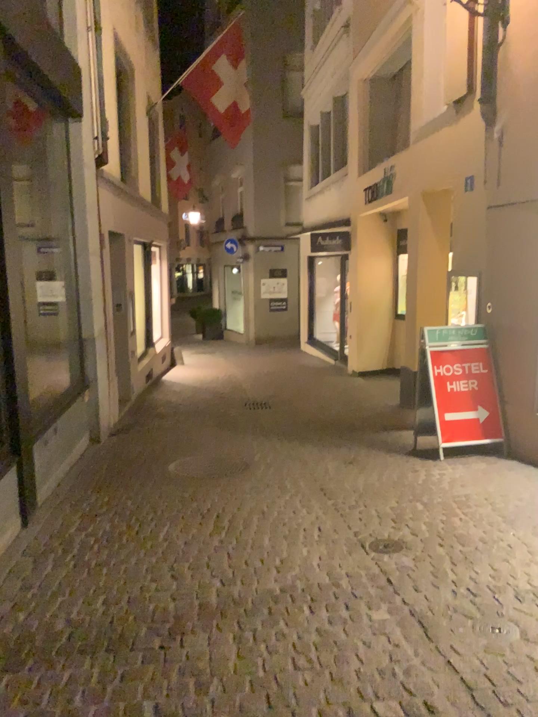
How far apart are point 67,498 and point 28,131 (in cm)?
256

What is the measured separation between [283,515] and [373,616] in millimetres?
1373

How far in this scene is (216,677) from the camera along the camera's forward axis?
235 centimetres

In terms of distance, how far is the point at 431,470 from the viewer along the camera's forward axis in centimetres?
495

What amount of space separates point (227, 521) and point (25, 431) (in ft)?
4.67

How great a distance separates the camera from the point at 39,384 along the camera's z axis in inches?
184

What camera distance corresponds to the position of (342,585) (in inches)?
122

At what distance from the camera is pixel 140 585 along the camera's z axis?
3094 mm

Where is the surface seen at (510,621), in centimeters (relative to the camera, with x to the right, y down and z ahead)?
(110, 123, 273)

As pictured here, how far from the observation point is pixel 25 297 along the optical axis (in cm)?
389

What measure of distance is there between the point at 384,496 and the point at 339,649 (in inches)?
78.2

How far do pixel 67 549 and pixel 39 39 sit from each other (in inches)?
137

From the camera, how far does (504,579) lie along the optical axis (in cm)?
309

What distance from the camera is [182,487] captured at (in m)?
4.68

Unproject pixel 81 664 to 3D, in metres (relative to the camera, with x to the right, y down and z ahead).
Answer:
(-0.75, 1.26, 2.41)

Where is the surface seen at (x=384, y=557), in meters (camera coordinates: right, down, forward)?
(0.66, 1.18, 3.41)

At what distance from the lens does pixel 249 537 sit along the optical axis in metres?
3.72
